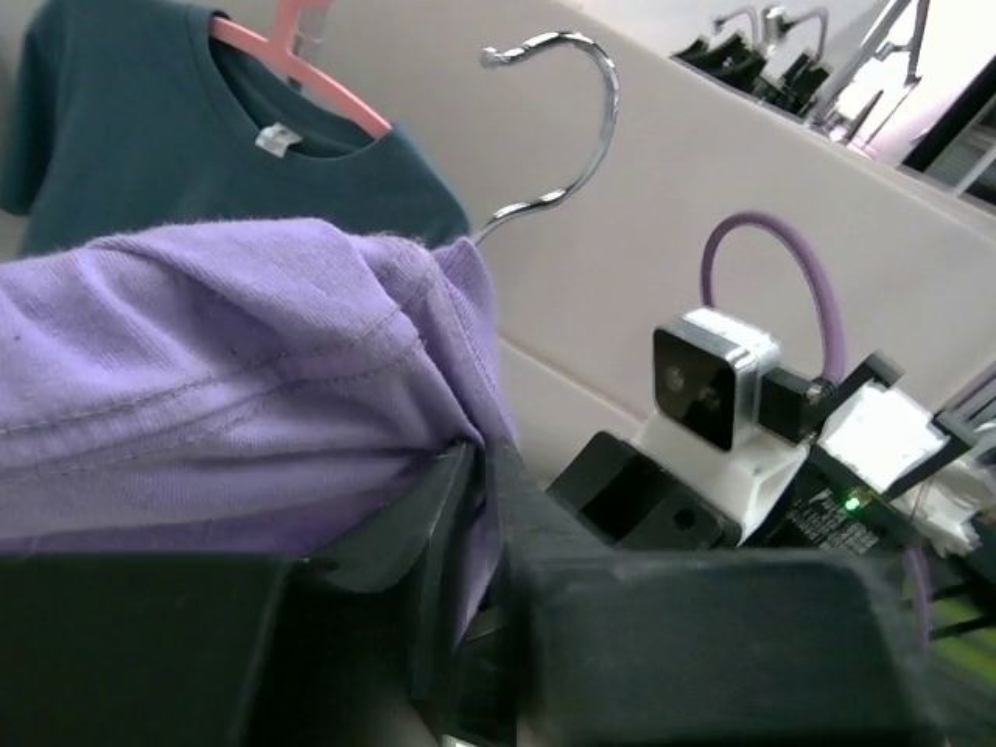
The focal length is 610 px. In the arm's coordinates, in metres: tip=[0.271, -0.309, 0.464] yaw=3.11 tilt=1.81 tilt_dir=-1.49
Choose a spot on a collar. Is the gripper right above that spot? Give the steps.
Collar: pixel (251, 405)
Going straight down, the gripper lands at: (478, 448)
Error right in the image ≈ -0.050 m
Error up in the image ≈ -0.019 m, after correcting for the viewing angle (in raw pixels, the point is above the landing spot)
Image right, in the arm's axes = (cos(yaw), sin(yaw)) = (cos(3.11), sin(3.11)) = (-1.000, 0.032)
Image up, in the arm's axes = (-sin(yaw), cos(yaw)) = (-0.032, -1.000)
Move = error right * image right + error up * image up = -0.050 * (-1.000, 0.032) + (-0.019) * (-0.032, -1.000) = (0.051, 0.017) m
Target = tip + move = (0.271, -0.309) + (0.051, 0.017) = (0.322, -0.292) m
Distance to move = sqrt(0.051^2 + 0.017^2) = 0.054 m
Lined up (within 0.02 m)? 0.054 >= 0.02, so no
